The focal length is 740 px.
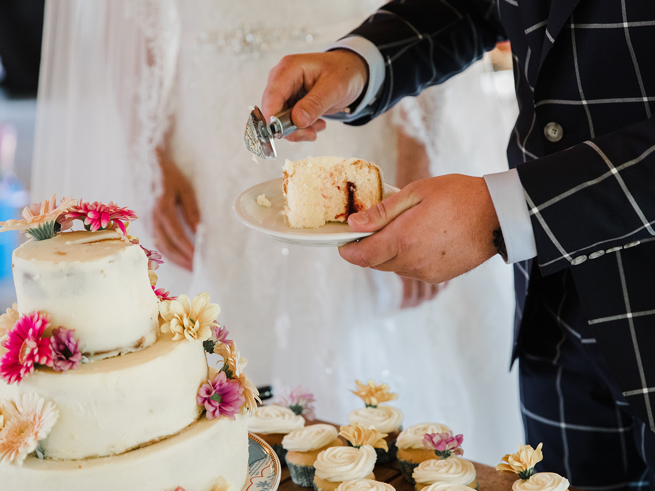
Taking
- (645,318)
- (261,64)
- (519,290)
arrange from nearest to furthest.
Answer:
(645,318) → (519,290) → (261,64)

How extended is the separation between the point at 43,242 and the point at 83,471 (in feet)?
0.95

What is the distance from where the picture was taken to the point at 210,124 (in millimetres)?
1955

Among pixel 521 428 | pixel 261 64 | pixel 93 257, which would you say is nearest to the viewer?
pixel 93 257

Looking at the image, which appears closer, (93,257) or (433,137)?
(93,257)

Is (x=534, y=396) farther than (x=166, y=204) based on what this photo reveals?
No

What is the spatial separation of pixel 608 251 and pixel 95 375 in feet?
2.40

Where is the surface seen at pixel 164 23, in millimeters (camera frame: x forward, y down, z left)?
(2020, -597, 436)

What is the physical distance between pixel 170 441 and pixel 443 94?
1451mm

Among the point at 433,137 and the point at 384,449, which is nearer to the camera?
the point at 384,449

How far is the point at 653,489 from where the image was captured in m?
1.33

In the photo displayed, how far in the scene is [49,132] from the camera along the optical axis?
7.23 ft

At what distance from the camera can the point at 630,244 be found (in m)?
1.12

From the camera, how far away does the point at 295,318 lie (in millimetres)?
2018

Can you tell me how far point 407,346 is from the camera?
82.9 inches

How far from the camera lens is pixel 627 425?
4.34 feet

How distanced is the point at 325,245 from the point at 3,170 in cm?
422

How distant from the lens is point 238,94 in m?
1.92

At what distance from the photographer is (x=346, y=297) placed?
2.04 m

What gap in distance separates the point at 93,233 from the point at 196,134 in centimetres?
106

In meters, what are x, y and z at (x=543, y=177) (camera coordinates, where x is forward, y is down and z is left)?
(0.97, -0.09, -0.28)

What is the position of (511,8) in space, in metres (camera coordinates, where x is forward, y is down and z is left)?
(1.24, -0.40, -0.31)

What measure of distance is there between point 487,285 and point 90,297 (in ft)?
4.82
